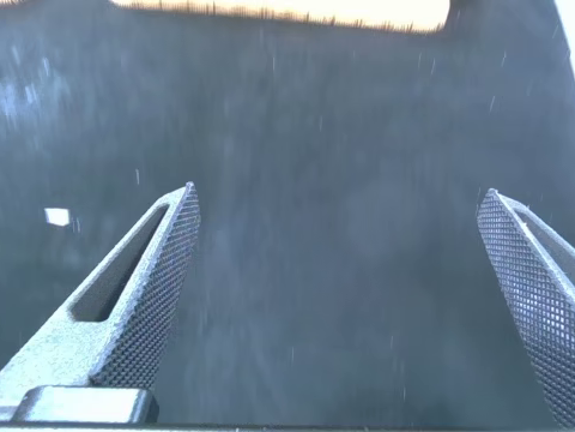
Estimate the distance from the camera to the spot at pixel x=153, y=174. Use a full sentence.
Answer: From the look of it, the spot at pixel x=153, y=174 is 14.4 inches from the camera.
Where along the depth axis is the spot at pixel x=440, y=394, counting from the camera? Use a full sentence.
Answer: Relative to the camera, the spot at pixel x=440, y=394 sits at a depth of 10.8 inches.
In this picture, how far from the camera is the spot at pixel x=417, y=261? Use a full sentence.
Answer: From where the picture was taken, the spot at pixel x=417, y=261 is about 12.6 inches away.
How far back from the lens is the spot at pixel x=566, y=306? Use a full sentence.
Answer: The camera sees the spot at pixel x=566, y=306 at a depth of 3.4 inches.
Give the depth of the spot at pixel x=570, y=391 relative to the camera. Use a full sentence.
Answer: The range from the camera to the spot at pixel x=570, y=391 is 3.3 inches.
